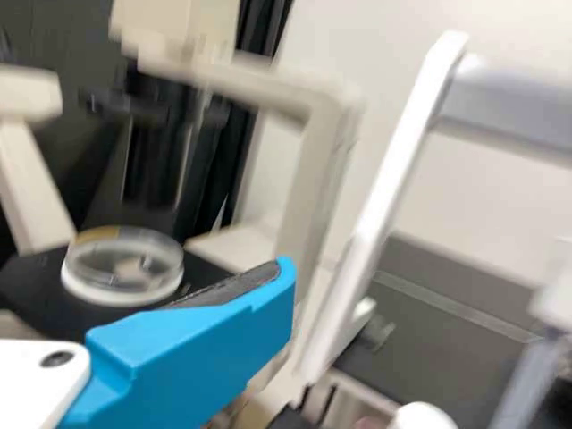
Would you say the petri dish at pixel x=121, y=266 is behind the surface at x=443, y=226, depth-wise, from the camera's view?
no

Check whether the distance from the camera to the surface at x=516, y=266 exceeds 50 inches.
no

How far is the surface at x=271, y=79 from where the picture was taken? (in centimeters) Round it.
25 centimeters

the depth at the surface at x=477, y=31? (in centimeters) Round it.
81 centimeters

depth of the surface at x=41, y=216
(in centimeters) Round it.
39 centimeters

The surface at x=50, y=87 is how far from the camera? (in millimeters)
452 millimeters

